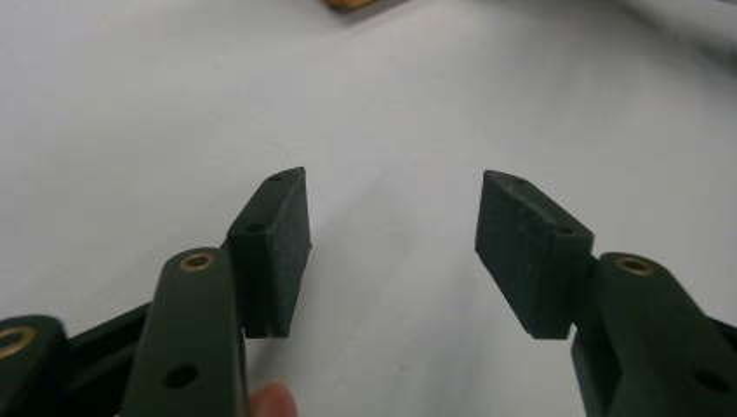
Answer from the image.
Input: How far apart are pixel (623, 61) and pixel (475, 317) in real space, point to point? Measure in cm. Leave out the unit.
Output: 22.0
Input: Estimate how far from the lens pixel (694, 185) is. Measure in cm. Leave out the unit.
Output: 19.9
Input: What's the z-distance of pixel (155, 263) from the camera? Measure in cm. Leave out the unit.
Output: 11.3
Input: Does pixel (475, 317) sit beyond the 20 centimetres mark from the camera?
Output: No
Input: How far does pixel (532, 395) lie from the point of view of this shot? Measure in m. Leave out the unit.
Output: 0.121
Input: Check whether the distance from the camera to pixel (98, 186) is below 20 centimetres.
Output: Yes
